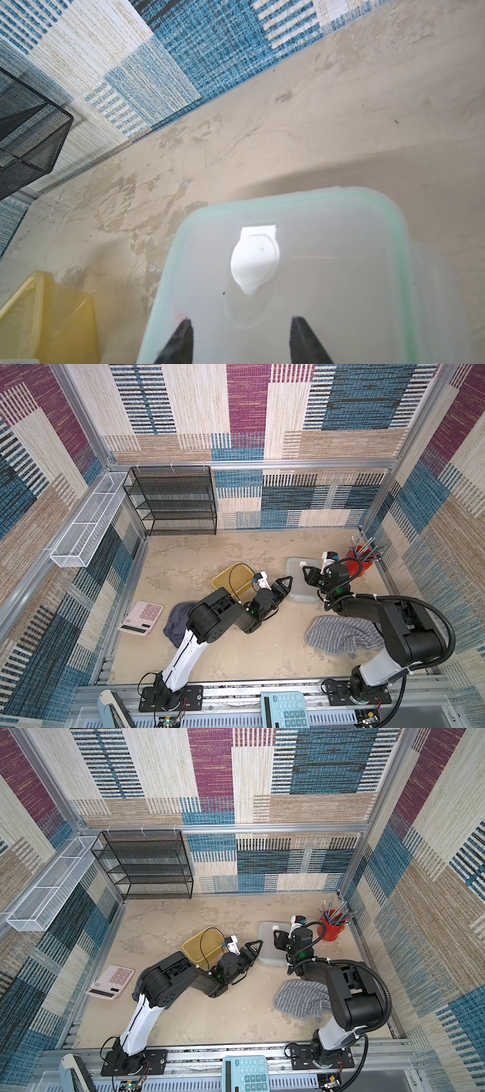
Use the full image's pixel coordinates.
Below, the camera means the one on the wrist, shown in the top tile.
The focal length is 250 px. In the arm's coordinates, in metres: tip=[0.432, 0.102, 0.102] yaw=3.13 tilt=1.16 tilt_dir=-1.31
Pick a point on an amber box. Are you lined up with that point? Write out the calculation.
Amber box: at (53, 321)
Going straight down, the gripper lands at: (320, 357)
Gap right in the picture ≈ -0.242 m
Gap up in the picture ≈ 0.031 m
Picture right, in the arm's axes = (cos(yaw), sin(yaw)) = (cos(3.13), sin(3.13)) = (-1.000, 0.012)
Picture up, in the arm's axes = (-sin(yaw), cos(yaw)) = (-0.012, -1.000)
Move = gap right · picture right + gap up · picture up = -0.242 · (-1.000, 0.012) + 0.031 · (-0.012, -1.000) = (0.242, -0.034) m
Target = tip + move = (0.432, 0.102) + (0.242, -0.034) = (0.674, 0.068) m
Length of the move = √(0.242² + (-0.034)²) = 0.244 m
Lined up (within 0.02 m)? 0.244 ≥ 0.02, so no
